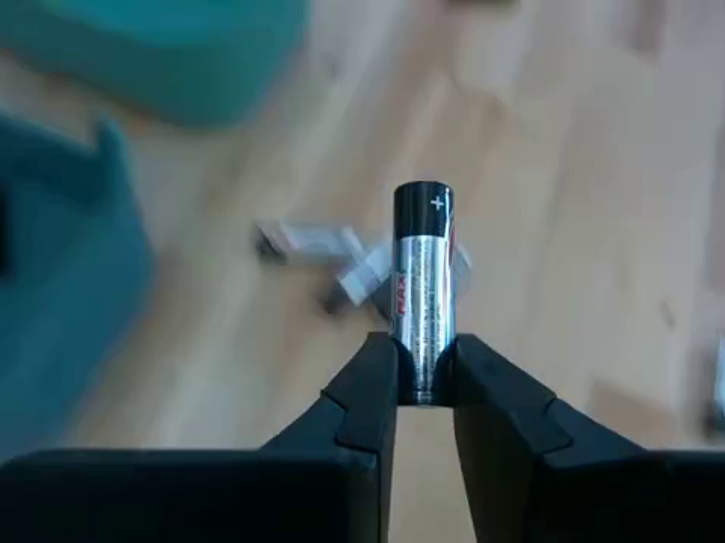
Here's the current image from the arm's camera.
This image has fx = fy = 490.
Which one's further back, the silvery battery @ [420, 287] or the spot at [319, 359]?
(A) the spot at [319, 359]
(B) the silvery battery @ [420, 287]
A

Between the silvery battery @ [420, 287] and the spot at [536, 228], what's the distance?
(A) 3 inches
(B) 2 inches
(C) 8 inches
(D) 5 inches
C

Let me check the distance from the spot at [692, 97] to the spot at [246, 343].
(A) 62 inches
(B) 21 inches
(C) 13 inches
(D) 36 inches
C

Relative to the camera, is the spot at [15, 214] nearer than the spot at [444, 21]?
(A) Yes
(B) No
A

I want to know how far the spot at [420, 486] is from the camera.
(A) 8 inches
(B) 3 inches
(C) 14 inches
(D) 5 inches
A

How far is the spot at [319, 359] located from the spot at [420, 486]?
(A) 20 inches
(B) 5 inches
(C) 10 inches
(D) 3 inches
D

